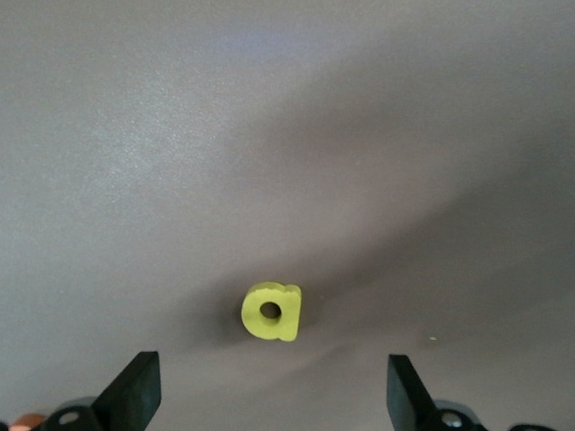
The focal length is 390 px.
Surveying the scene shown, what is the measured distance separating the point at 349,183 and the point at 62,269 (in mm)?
134

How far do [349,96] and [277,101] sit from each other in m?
0.03

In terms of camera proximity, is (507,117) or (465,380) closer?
(507,117)

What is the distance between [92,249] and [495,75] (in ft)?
0.60

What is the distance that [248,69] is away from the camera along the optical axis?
153 millimetres

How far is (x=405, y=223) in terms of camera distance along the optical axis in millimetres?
162

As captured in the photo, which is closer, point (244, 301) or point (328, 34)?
point (328, 34)

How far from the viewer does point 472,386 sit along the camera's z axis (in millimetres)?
177

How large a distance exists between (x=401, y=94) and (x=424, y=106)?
1.0 cm

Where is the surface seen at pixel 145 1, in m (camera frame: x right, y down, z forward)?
(-0.054, -0.082, 0.150)

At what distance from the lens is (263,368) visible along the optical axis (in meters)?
0.18

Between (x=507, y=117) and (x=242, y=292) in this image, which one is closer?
(x=507, y=117)

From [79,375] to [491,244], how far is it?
20.2 cm

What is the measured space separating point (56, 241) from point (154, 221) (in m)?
0.05

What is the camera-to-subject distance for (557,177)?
153 mm

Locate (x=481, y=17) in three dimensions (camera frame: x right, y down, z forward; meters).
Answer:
(0.072, -0.074, 0.142)

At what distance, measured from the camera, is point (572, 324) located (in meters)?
0.17

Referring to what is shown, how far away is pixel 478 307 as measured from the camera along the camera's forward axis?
6.61 inches

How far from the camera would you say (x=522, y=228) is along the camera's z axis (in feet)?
0.52

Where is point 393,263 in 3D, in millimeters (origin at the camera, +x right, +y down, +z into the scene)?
(46, 21, 166)

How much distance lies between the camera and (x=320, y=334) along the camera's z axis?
0.18 meters
